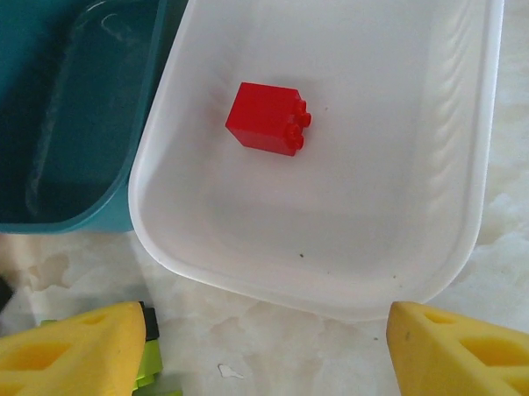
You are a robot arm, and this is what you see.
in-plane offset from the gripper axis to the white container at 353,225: right 5.2 centimetres / down 3.5 centimetres
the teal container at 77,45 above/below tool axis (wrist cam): up 5.4 centimetres
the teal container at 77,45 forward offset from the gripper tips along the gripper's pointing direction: 28.2 centimetres
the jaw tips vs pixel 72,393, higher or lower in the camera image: higher
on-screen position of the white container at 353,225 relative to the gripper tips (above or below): above
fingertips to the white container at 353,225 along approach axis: 10.5 centimetres
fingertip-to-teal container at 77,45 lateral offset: left 17.6 centimetres
